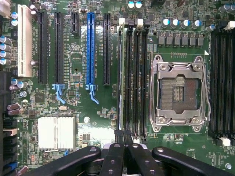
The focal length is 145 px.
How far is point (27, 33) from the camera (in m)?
0.177
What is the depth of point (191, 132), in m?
0.196
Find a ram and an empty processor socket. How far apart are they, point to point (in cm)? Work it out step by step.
Ram: pixel (121, 73), depth ≈ 18.7 cm
Empty processor socket: pixel (179, 93), depth ≈ 19.1 cm
Offset in the image plane ≈ 8.3 cm
Depth offset = 19.1 - 18.7 = 0.4 cm
Distance = √(offset in the image plane² + depth offset²) = √(8.3² + 0.4²) = 8.3 cm
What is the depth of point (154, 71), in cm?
19.0
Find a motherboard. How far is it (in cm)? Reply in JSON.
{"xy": [81, 59], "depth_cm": 18.9}
